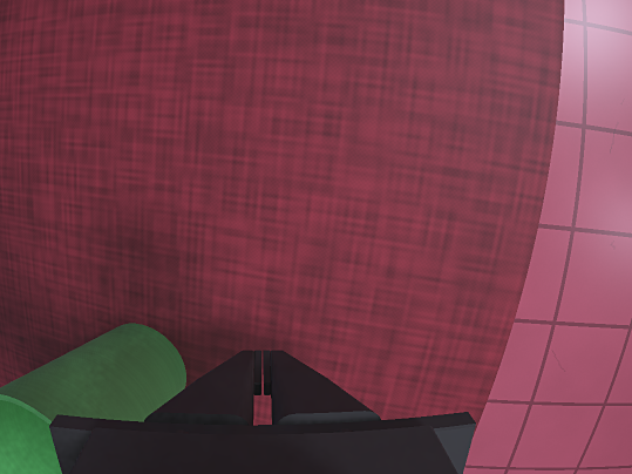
Question: Depth reading at the cup @ (74, 387)?
Answer: approximately 17.0 centimetres

Question: Give me the direct distance from the spot at pixel (340, 147) to the cup @ (74, 387).
Answer: approximately 16.0 centimetres

Question: Okay, the spot at pixel (1, 370) versus the spot at pixel (318, 239): which one's closer to the camera?
Answer: the spot at pixel (318, 239)

Question: distance from camera to the spot at pixel (386, 218)?
Answer: approximately 21.2 centimetres

Question: depth of the spot at pixel (273, 191)
Answer: approximately 21.8 centimetres

